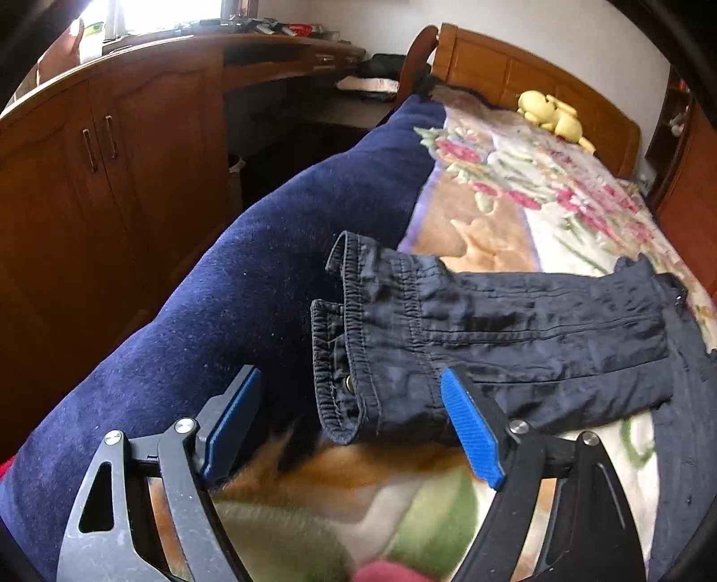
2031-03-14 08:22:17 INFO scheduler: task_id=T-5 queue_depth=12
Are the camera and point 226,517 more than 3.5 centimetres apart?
yep
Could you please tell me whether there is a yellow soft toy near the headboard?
Yes, there is.
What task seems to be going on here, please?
A gripper seems to be handling or folding a dark garment laid out on a bed.
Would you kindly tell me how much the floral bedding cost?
I'm sorry, but the photo can't show what the bedding cost.
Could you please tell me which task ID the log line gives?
T-5
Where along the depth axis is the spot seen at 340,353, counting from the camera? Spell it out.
thirteen centimetres
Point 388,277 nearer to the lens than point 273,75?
yep
